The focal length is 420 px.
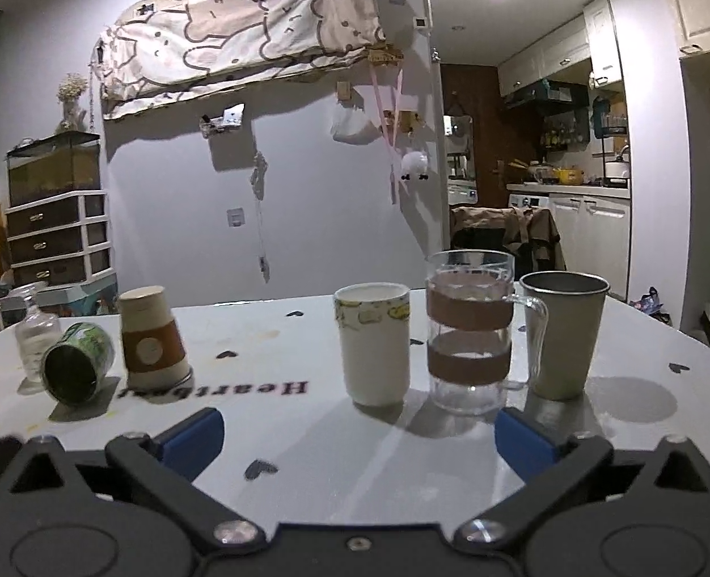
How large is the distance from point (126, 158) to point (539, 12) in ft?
7.411

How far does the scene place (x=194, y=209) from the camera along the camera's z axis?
50.24 inches

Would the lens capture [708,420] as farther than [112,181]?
No

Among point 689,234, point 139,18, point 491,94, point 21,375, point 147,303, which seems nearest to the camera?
point 147,303

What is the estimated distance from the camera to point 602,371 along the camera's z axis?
1.234 ft

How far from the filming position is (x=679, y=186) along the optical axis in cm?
130.2

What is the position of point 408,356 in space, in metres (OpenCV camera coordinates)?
(0.045, 0.057, 0.355)

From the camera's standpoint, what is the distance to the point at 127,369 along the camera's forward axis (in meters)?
0.412

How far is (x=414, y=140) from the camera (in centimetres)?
124.1

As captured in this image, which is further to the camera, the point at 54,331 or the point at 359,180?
the point at 359,180

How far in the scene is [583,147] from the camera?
2684mm

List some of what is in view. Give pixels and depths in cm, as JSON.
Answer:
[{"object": "metal cup", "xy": [563, 335], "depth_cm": 30.8}, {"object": "white cup", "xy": [372, 344], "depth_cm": 33.9}]

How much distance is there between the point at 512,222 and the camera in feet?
4.567

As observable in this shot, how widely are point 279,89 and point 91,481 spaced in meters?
1.315

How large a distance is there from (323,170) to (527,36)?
6.916ft

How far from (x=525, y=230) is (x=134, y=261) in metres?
1.360

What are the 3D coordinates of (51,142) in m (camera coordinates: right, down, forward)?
(-0.960, -0.473, 1.026)

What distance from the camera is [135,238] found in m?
1.284
